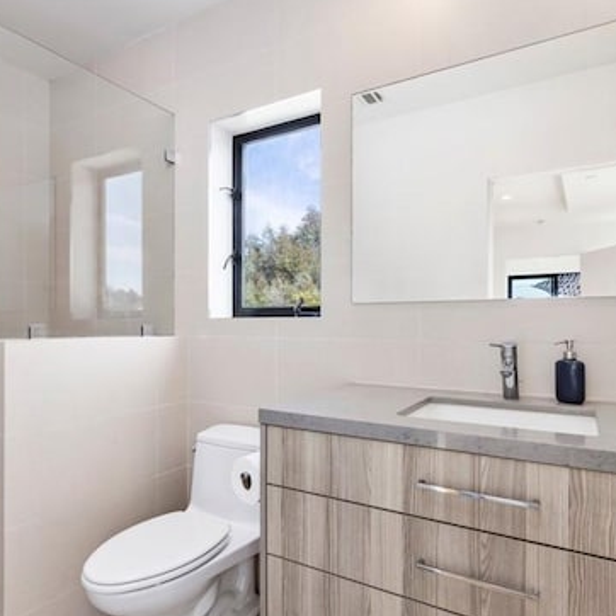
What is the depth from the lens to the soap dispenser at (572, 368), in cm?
132.1
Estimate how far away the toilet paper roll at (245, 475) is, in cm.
165.5
